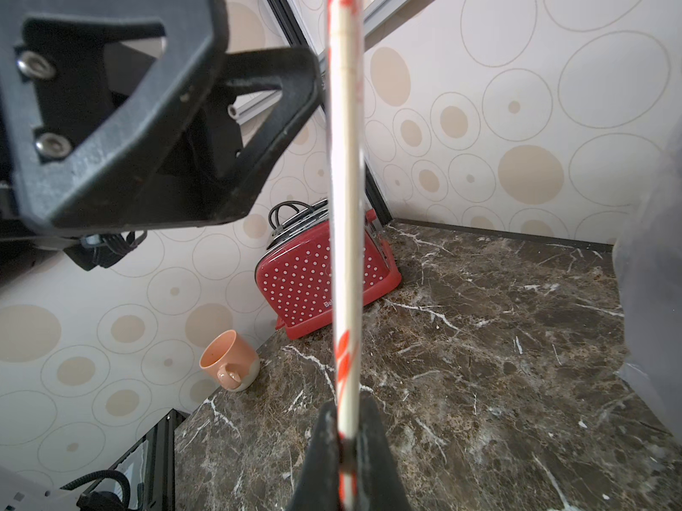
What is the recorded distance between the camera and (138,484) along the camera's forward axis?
559mm

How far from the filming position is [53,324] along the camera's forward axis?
565 mm

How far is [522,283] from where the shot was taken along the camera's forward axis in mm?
441

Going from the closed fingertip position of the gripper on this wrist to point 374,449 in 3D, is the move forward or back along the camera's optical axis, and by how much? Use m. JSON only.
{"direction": "back", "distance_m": 0.024}

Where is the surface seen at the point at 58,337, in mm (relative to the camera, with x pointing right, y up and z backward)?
(-550, -149, -573)

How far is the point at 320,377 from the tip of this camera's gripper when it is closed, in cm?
45.2

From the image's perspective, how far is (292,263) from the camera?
0.545 meters

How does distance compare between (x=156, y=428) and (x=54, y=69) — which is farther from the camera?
(x=156, y=428)

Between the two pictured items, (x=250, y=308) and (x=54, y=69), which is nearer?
(x=54, y=69)

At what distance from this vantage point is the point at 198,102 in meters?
0.076

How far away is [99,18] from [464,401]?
1.400ft

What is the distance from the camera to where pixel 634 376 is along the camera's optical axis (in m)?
0.240

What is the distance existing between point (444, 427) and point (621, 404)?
7.02 inches

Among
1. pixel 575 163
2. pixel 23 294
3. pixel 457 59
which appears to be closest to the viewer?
pixel 575 163

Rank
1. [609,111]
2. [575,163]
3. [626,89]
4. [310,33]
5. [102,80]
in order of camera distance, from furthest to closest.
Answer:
[310,33] → [575,163] → [609,111] → [626,89] → [102,80]

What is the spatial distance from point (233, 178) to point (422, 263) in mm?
534

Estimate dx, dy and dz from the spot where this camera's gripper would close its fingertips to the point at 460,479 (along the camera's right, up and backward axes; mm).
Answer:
(125, -174, -208)

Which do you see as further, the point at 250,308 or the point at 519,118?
the point at 250,308

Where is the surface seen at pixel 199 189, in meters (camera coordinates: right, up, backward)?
(-0.065, 0.028, -0.134)

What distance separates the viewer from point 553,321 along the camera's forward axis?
1.227ft

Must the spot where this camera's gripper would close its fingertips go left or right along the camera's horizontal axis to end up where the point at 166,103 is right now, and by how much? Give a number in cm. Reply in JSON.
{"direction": "left", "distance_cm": 4.7}

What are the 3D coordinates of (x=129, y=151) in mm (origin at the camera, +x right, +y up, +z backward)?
(-57, 26, -79)

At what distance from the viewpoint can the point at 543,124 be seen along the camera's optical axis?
0.413 metres

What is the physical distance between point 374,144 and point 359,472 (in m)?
0.743

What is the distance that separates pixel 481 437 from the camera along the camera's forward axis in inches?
12.68

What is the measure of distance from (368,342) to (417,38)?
495 millimetres
